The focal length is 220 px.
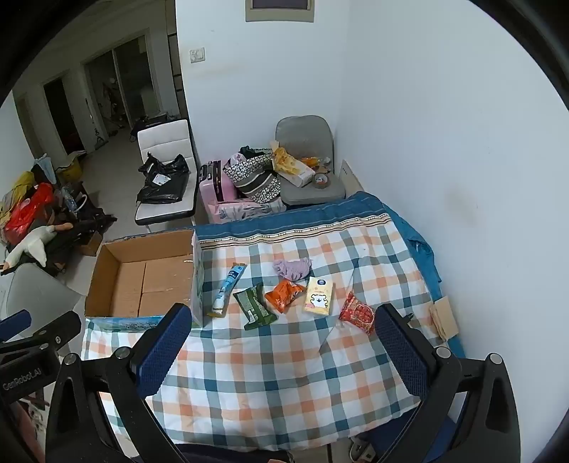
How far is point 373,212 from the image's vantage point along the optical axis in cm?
69.8

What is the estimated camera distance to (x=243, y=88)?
3.447 feet

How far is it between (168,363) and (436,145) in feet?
2.509

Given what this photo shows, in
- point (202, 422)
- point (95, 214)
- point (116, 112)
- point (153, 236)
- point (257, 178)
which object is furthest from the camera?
point (116, 112)

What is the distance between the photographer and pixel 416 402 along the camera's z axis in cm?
36.3

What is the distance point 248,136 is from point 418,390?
4.850ft

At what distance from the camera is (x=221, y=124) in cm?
121.2

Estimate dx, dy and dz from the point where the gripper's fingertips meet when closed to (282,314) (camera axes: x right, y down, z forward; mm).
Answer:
(-2, 139, 386)

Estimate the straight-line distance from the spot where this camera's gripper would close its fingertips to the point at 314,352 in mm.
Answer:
409

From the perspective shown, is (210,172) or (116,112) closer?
(210,172)

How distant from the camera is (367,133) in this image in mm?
926

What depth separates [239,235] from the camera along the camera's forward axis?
0.674 m

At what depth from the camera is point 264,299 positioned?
54.4 centimetres

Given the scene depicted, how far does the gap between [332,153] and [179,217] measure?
3.485ft

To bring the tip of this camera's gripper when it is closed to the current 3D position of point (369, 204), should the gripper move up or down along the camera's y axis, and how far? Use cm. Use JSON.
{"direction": "up", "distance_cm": 16.7}

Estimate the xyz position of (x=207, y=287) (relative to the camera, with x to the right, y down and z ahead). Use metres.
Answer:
(-0.203, 0.123, 0.559)

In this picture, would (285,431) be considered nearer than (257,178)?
Yes

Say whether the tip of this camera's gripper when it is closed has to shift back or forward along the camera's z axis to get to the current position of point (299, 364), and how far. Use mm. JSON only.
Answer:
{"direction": "forward", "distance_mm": 318}

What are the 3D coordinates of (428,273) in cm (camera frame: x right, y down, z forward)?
(44.2, 9.5, 55.6)

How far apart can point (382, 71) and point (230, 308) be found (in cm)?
105.7

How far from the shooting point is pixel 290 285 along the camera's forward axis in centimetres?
52.6

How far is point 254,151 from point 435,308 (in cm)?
128.8

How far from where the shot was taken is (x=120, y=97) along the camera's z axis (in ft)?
9.230

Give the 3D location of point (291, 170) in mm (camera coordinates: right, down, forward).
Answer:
(49, -422, 1251)

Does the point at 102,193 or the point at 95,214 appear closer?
the point at 95,214

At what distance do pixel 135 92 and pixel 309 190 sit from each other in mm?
4155

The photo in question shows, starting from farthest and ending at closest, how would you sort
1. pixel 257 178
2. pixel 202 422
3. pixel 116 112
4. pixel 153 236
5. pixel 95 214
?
pixel 116 112 > pixel 95 214 > pixel 257 178 > pixel 153 236 > pixel 202 422
